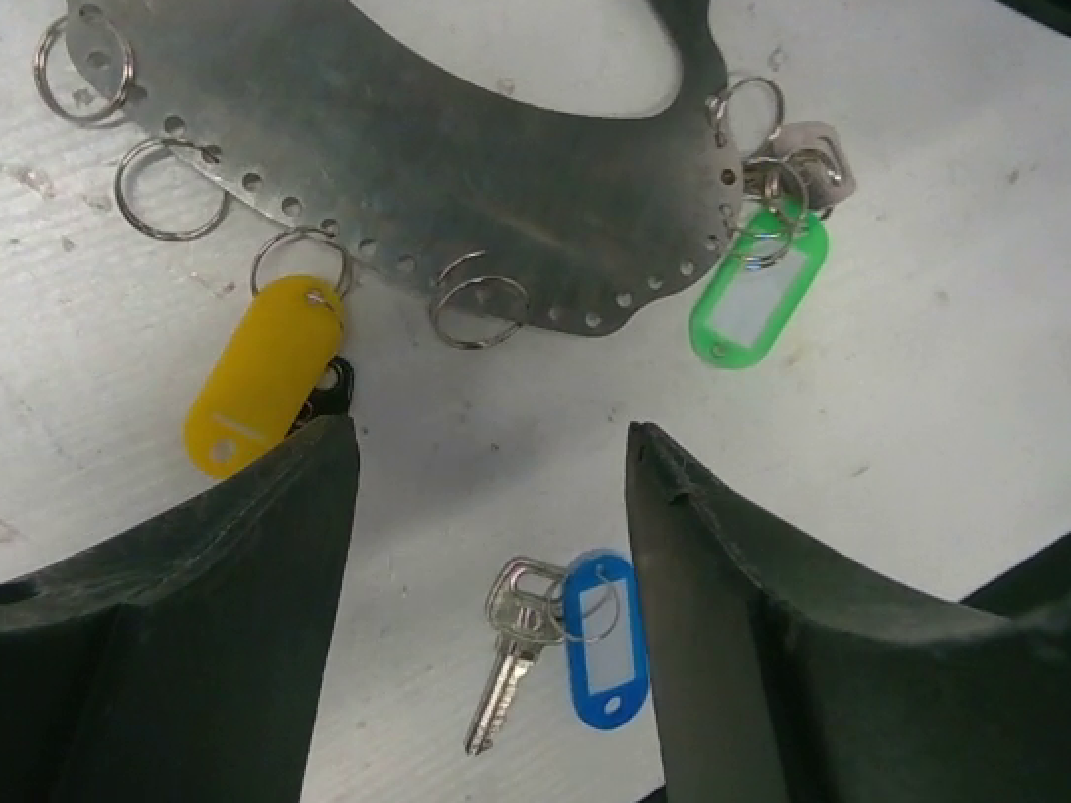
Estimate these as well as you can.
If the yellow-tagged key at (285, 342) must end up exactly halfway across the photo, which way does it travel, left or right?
Right
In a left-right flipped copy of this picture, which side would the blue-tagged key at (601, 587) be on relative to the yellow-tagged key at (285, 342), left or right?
Left
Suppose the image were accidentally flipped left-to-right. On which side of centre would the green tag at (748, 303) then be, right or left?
Left
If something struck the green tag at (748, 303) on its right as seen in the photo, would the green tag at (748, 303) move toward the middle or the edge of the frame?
The middle
